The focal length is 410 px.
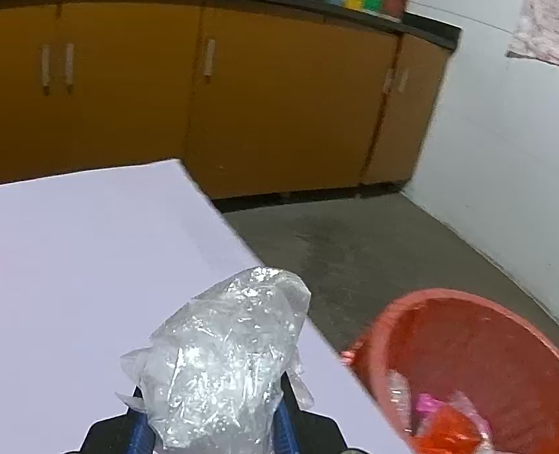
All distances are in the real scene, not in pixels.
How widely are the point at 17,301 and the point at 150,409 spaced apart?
237 millimetres

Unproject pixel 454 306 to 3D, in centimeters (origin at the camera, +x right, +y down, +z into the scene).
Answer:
(19.3, 8.0, 40.8)

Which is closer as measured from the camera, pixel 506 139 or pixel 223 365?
pixel 223 365

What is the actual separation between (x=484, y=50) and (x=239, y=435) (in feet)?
6.103

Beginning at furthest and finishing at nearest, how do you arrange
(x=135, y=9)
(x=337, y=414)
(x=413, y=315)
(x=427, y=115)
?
(x=427, y=115) > (x=135, y=9) > (x=413, y=315) > (x=337, y=414)

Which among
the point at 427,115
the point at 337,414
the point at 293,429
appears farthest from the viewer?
the point at 427,115

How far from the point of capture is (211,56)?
3.538 feet

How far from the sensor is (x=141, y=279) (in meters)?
0.310

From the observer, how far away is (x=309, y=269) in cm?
126.8

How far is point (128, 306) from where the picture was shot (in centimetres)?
28.2

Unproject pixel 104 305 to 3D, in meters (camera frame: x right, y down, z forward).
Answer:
(-0.129, 0.057, 0.278)

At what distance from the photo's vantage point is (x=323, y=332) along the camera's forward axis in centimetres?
105.4

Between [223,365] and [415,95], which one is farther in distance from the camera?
[415,95]

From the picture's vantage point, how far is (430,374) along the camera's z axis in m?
0.428

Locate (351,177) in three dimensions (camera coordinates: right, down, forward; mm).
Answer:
(300, -209, 1677)

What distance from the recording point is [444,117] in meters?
1.720

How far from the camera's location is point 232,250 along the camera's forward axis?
0.356 meters

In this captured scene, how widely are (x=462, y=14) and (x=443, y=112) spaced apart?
47.8 cm

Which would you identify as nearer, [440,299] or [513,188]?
[440,299]

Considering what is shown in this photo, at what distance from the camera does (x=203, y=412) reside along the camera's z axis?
0.297 ft

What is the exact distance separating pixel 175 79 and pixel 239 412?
1.101 m

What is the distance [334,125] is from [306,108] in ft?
0.531

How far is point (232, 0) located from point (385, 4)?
1.017 meters
